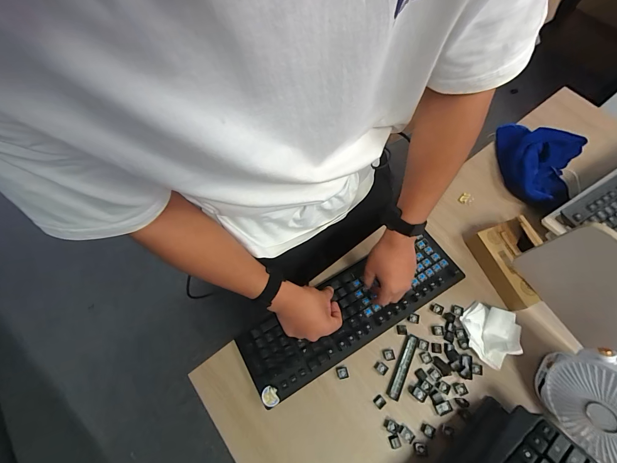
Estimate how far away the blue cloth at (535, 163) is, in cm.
69.2
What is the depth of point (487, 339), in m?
0.533
